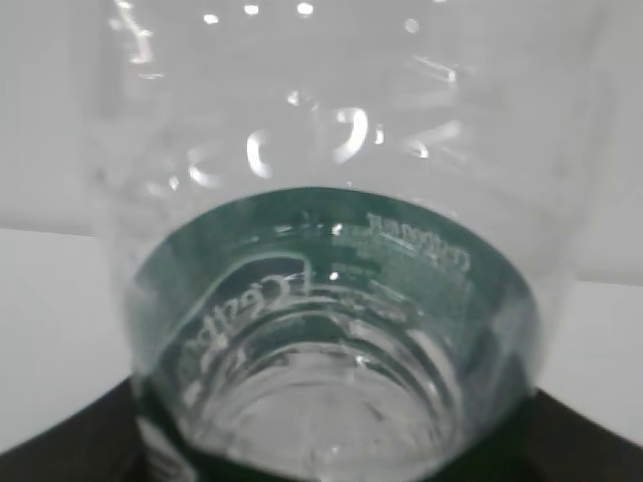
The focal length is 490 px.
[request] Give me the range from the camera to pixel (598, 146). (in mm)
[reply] about 357 millimetres
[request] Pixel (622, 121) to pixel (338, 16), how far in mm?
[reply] about 211 millimetres
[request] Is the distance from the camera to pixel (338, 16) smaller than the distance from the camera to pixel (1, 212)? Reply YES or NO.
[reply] YES
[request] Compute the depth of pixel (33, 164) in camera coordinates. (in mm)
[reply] about 458 millimetres
